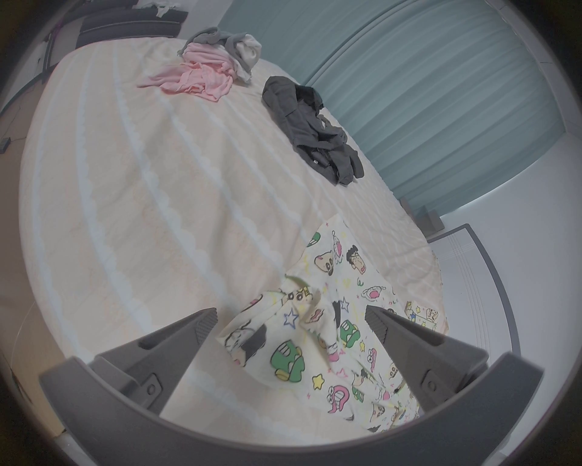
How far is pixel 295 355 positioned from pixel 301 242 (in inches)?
6.13

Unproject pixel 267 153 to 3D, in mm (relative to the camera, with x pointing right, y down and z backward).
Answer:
(-43, -156, -286)

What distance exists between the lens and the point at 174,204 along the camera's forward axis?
0.149 m

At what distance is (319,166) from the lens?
389 mm

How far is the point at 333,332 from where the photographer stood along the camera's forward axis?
147 millimetres

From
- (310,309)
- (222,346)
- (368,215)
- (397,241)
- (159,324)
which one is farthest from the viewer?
(397,241)

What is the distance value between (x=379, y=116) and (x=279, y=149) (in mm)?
1256

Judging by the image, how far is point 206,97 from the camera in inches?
9.69

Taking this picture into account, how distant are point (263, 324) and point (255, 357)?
3.4 centimetres

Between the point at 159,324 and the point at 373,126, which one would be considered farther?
the point at 373,126

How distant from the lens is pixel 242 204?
0.678 ft

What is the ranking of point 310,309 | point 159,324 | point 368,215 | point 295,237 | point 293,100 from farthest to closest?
point 368,215, point 293,100, point 295,237, point 310,309, point 159,324

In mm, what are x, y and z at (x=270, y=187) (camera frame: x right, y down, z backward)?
(-31, -77, -253)

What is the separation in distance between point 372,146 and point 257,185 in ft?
4.486

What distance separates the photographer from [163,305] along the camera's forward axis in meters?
0.110

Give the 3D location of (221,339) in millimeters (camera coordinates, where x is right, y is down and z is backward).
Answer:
(-63, 98, -121)

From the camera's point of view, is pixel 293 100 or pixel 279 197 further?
pixel 293 100

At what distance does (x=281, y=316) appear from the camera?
6.21 inches

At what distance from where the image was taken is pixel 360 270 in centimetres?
30.4

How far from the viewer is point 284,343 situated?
0.150 meters

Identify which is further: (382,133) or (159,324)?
(382,133)

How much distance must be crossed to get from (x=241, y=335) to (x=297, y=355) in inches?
2.93

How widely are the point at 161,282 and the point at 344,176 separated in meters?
0.451
